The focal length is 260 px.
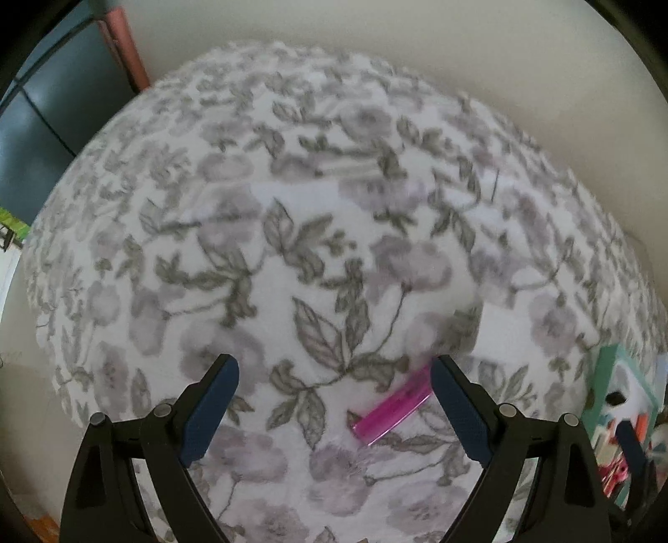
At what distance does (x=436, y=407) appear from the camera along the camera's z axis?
0.162 metres

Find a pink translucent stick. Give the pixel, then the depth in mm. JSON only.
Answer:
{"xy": [392, 407], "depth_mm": 152}

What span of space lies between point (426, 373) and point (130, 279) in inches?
10.67

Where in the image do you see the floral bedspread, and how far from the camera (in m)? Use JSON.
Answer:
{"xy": [292, 251], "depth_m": 0.196}

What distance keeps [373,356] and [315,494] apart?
0.116 m

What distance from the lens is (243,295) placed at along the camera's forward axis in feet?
0.610

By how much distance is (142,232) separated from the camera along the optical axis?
0.673 ft

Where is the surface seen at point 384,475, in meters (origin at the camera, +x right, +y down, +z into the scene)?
(0.037, 0.137, 0.148)

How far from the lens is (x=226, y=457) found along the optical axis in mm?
150

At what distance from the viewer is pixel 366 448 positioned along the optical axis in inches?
6.07

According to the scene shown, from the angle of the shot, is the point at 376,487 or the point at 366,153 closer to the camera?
the point at 376,487

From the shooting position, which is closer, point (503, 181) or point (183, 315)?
point (183, 315)

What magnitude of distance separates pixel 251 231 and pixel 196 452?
172 mm

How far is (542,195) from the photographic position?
0.711 feet

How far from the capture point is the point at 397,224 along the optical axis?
204mm

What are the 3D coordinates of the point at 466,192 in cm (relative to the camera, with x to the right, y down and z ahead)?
(12.2, -8.6, 19.9)

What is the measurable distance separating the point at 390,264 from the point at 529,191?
0.674 ft

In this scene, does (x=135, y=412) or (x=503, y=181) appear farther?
(x=503, y=181)

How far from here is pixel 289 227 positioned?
0.201 m
